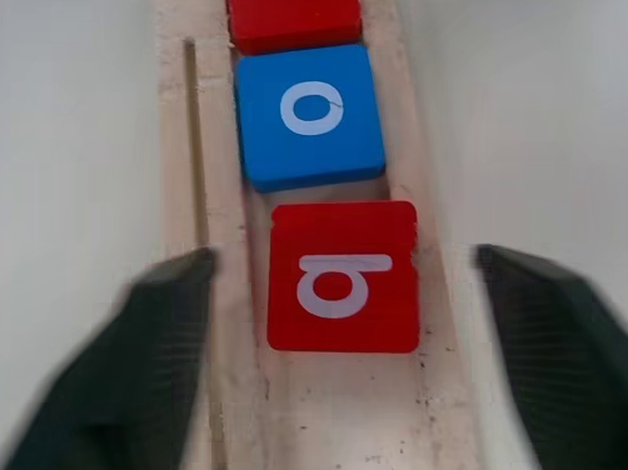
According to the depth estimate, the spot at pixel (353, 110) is 115 mm from the camera.
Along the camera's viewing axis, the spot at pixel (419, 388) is 111 mm out.
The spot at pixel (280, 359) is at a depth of 114 mm.
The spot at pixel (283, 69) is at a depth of 119 mm.
